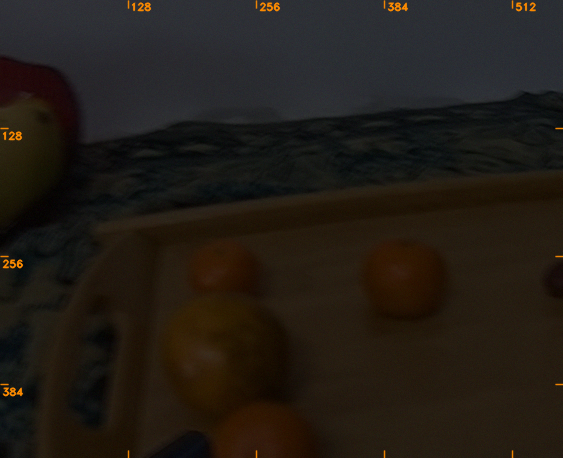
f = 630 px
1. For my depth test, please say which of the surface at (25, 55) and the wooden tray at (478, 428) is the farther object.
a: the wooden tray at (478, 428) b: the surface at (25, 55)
b
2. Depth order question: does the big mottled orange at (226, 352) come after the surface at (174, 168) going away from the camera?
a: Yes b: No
b
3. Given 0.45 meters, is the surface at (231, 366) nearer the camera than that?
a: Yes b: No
a
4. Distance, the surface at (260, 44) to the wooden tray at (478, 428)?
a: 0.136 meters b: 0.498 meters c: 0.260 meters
b
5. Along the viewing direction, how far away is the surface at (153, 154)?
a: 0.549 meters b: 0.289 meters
a
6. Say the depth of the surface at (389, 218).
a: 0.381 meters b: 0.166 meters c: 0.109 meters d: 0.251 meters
a
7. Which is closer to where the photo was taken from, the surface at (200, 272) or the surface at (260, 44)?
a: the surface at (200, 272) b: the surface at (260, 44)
a
